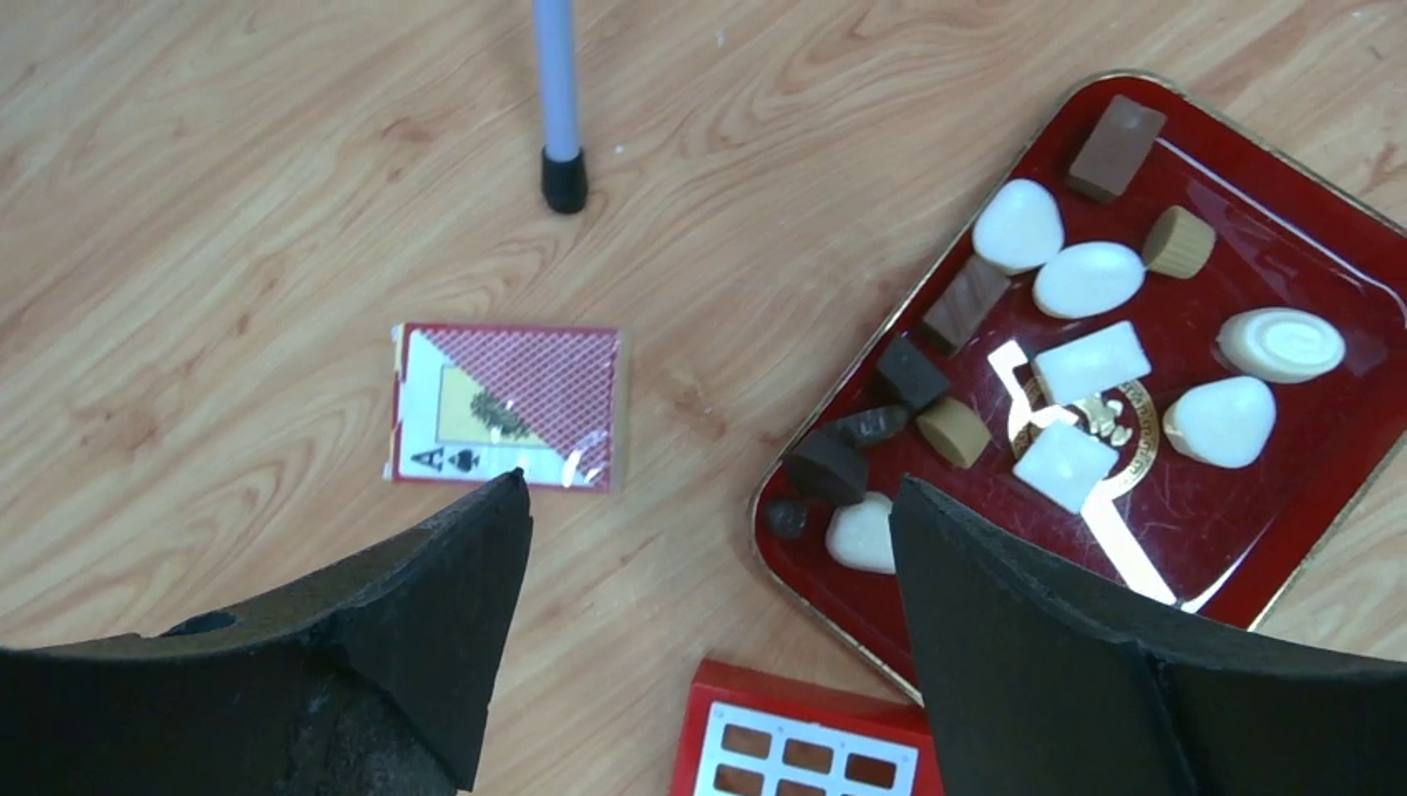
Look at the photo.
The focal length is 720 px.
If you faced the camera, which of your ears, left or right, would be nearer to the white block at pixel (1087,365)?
Left
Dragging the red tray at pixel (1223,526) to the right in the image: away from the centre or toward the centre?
Away from the centre
